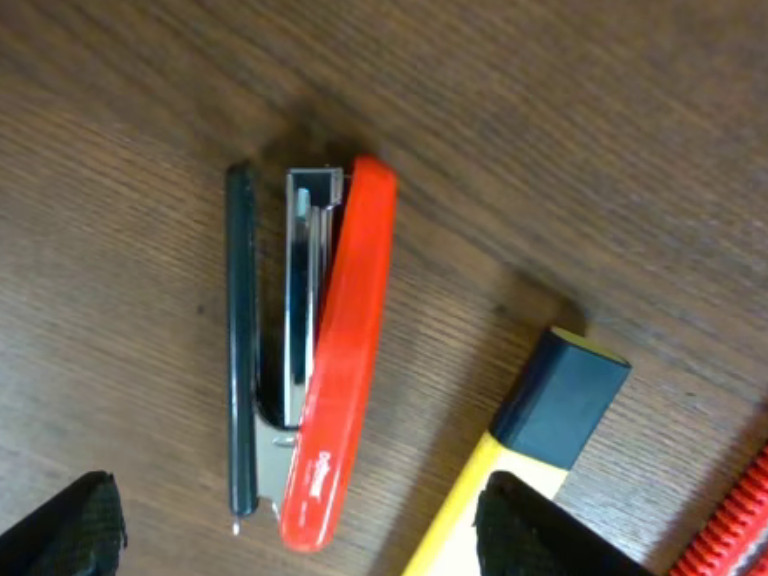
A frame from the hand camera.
The yellow highlighter lies ahead of the gripper tips, along the gripper axis, by 51 mm.
In the photo, the yellow highlighter is found to the right of the gripper.
